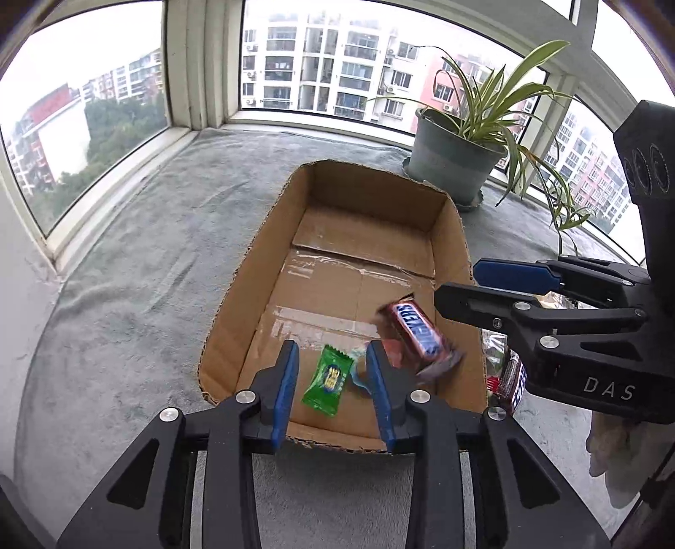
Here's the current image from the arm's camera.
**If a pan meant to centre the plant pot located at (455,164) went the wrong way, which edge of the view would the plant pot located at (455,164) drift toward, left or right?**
right

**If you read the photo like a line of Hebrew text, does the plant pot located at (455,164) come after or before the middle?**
before

